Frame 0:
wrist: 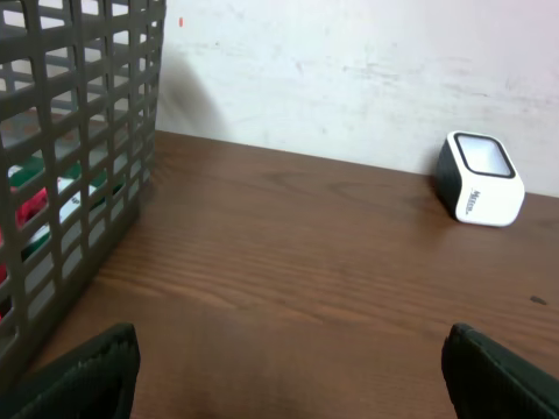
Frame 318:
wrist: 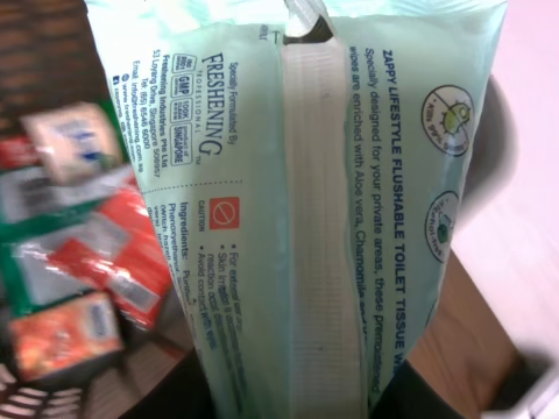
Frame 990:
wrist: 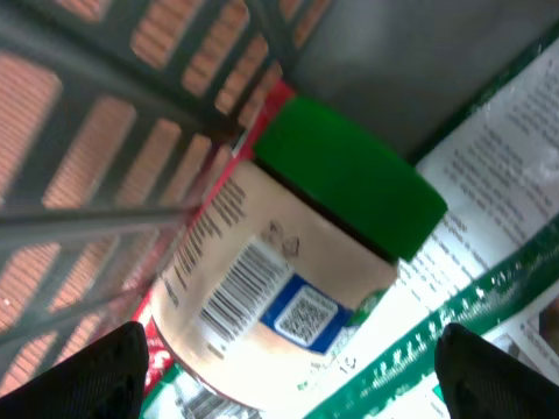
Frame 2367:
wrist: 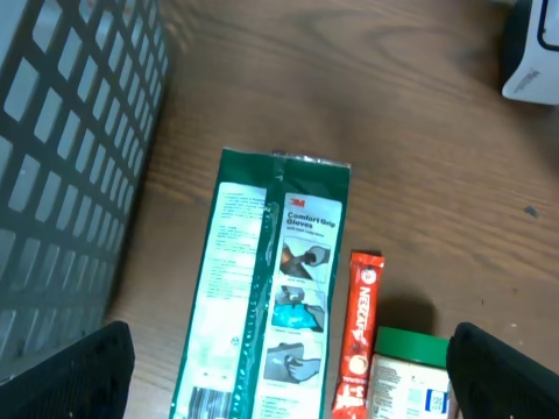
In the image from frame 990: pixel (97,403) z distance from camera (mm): 78
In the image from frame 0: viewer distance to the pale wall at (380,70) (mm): 541
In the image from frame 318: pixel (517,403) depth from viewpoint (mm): 511
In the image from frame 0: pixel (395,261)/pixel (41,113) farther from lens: pixel (395,261)
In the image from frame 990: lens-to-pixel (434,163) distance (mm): 152
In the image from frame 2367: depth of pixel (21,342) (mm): 205
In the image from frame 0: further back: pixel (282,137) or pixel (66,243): pixel (282,137)
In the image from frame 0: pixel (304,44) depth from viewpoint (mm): 533
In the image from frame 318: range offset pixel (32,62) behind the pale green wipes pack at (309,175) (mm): 230
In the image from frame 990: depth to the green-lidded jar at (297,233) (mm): 99
